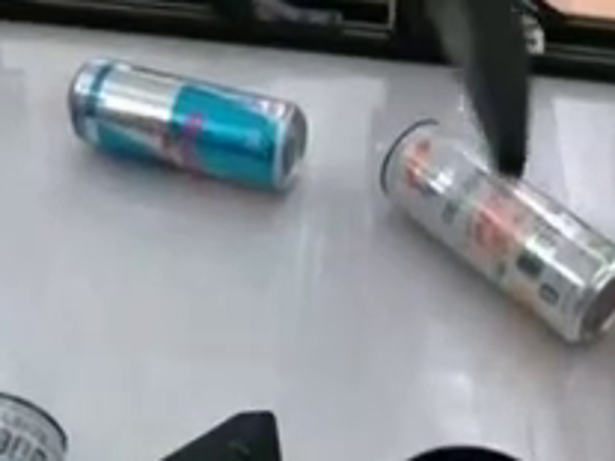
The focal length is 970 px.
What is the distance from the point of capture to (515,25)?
14.3 centimetres

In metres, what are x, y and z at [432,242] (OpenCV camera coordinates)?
(0.077, 0.007, 0.577)

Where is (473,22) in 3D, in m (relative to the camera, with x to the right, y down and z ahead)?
(0.025, -0.031, 0.144)

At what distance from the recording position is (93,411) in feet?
1.560

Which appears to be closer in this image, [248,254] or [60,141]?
[248,254]

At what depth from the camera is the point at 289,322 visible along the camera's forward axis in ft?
1.721

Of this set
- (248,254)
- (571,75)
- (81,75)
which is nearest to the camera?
(248,254)

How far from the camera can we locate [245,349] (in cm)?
50.9

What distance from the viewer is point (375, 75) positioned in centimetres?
72.3

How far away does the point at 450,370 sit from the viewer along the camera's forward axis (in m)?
0.498

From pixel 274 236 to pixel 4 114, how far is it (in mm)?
212

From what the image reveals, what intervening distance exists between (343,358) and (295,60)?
301 millimetres

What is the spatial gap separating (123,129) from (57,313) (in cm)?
12.9

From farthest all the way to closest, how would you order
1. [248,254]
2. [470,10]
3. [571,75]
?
[571,75]
[248,254]
[470,10]

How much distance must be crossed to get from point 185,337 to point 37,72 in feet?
0.924

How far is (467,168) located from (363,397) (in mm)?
145

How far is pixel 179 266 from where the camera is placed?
557 mm

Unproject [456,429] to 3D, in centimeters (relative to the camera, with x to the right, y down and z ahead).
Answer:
(7.4, 9.9, 46.6)

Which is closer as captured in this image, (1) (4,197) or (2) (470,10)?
(2) (470,10)

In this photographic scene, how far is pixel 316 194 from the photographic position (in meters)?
0.610

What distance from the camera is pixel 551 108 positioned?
69.7 centimetres

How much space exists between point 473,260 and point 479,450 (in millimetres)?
272

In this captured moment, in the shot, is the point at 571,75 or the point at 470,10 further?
the point at 571,75
